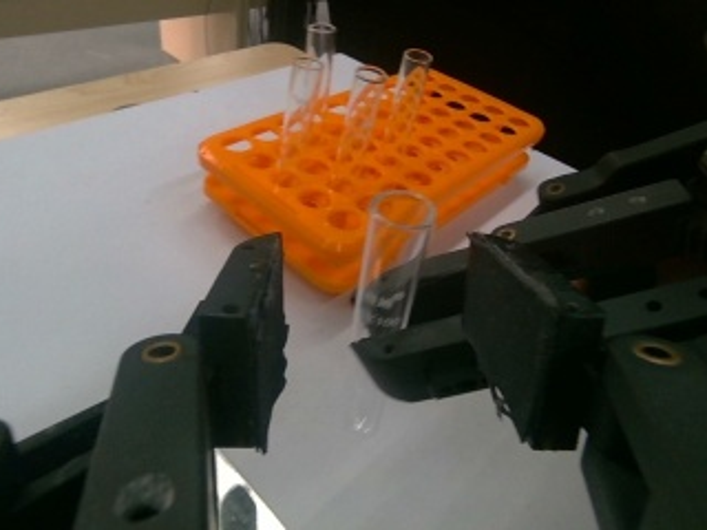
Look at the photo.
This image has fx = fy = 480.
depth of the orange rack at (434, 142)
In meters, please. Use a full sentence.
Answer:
The distance from the camera to the orange rack at (434, 142) is 0.332m.
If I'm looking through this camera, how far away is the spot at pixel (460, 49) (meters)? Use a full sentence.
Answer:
The scene depth at the spot at pixel (460, 49) is 1.126m.
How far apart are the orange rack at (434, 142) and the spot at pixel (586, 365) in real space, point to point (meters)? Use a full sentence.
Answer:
The estimated distance from the spot at pixel (586, 365) to the orange rack at (434, 142) is 0.279m.
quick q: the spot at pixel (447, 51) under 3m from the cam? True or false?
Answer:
true
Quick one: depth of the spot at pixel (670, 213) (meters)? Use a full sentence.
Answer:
The distance from the camera to the spot at pixel (670, 213) comes out to 0.129m.
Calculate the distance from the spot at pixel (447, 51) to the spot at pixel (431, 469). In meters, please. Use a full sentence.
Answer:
The segment joining the spot at pixel (447, 51) and the spot at pixel (431, 469) has a length of 1.133m.
